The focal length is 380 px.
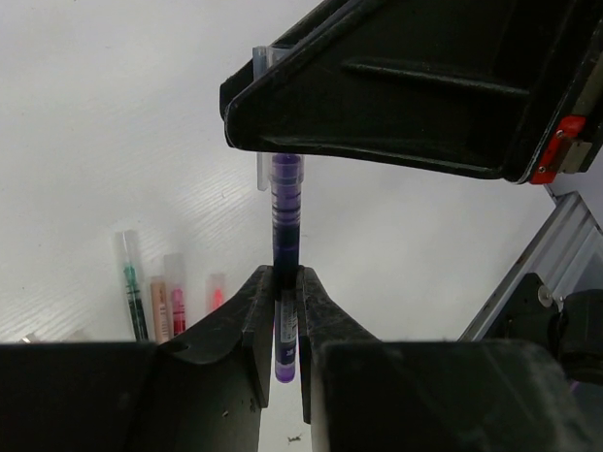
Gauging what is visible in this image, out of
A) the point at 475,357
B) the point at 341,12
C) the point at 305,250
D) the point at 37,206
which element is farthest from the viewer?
the point at 305,250

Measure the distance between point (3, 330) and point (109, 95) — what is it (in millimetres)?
200

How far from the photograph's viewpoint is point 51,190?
0.291m

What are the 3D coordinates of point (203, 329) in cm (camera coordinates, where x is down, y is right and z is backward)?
(2.3, -2.2, -8.5)

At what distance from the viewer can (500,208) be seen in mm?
528

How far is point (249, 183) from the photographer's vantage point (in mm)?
367

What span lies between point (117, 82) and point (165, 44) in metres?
0.064

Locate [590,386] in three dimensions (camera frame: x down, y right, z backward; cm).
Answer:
(21.9, 39.5, -51.1)

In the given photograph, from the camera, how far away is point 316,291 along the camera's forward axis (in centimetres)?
11.1

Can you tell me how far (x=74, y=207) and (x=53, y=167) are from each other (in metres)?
0.035

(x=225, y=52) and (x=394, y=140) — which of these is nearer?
(x=394, y=140)

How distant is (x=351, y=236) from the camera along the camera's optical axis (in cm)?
40.6

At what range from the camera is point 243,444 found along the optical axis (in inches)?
3.01

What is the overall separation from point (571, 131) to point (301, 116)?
0.074 meters

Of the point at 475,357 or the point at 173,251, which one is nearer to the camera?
the point at 475,357

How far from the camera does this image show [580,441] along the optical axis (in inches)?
1.20

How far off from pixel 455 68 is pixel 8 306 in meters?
0.311

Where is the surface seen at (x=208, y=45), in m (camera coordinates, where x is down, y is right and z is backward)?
(-0.181, -0.093, -0.380)

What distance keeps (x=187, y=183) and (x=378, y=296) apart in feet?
0.737

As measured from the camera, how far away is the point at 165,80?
35.1cm

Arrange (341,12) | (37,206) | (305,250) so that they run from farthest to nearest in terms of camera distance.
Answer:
(305,250) → (37,206) → (341,12)

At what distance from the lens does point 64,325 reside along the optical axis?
0.275 meters
